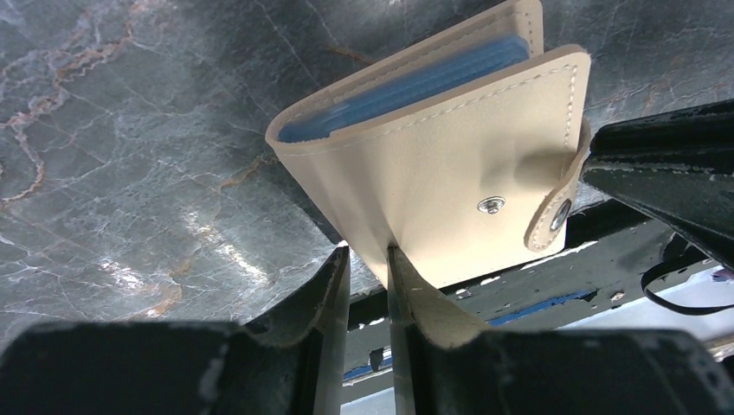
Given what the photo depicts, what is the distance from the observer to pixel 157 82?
89mm

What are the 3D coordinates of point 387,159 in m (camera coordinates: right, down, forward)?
(0.004, -0.013, 0.095)

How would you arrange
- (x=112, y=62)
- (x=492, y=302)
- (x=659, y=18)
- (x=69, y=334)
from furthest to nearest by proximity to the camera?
(x=492, y=302), (x=659, y=18), (x=112, y=62), (x=69, y=334)

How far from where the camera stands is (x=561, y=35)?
10.5 cm

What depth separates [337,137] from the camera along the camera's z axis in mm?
88

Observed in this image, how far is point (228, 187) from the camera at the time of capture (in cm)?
11.7

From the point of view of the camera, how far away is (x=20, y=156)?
9.4cm

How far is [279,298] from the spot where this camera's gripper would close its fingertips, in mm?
52

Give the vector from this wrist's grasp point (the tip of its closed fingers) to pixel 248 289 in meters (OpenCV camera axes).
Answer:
(-0.051, 0.016, 0.011)

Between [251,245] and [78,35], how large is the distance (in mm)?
81

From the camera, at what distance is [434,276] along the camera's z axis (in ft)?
0.512

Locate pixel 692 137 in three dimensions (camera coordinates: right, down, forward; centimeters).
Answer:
(8.0, -1.8, 9.3)

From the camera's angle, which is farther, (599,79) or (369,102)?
(599,79)

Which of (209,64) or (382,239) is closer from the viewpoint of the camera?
(209,64)

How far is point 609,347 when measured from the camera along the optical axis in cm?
3.2

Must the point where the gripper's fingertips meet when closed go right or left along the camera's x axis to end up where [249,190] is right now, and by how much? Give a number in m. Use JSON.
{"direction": "left", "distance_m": 0.038}

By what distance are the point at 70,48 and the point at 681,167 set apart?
0.143 meters

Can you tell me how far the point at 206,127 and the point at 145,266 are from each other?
6.7cm

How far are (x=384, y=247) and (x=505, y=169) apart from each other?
5.2 cm

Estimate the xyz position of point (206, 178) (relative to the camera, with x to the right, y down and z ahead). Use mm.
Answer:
(-50, -9, 113)

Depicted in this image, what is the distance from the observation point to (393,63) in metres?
0.096

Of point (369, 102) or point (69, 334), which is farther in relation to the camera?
point (369, 102)

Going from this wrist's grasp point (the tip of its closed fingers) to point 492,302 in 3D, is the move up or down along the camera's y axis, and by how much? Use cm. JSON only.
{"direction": "down", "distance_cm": 3.9}

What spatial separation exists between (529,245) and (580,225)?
0.102 meters

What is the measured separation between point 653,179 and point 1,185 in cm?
17.3

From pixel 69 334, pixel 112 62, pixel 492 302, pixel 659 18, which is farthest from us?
pixel 492 302

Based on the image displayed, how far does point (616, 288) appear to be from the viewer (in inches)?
9.81
